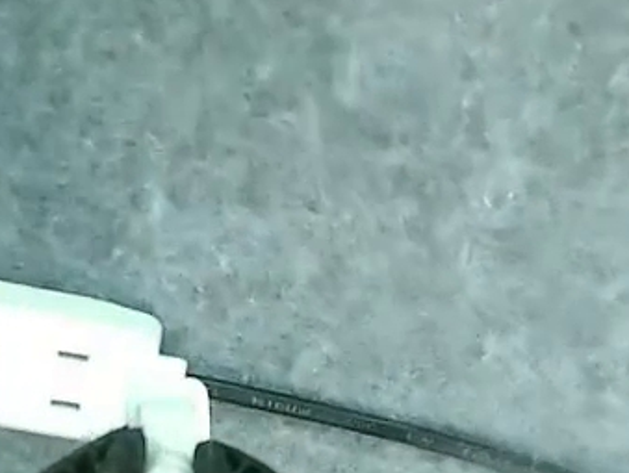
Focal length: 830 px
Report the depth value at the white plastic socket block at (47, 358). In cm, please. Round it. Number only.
18
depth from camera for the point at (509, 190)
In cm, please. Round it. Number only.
19
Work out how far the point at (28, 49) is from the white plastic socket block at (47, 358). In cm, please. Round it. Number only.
7
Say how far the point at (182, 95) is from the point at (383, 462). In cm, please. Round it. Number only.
10
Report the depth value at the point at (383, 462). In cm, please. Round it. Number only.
21
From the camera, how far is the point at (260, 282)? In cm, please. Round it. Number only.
20
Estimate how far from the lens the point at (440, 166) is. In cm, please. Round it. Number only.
19
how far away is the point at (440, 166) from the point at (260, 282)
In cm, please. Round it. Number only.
5
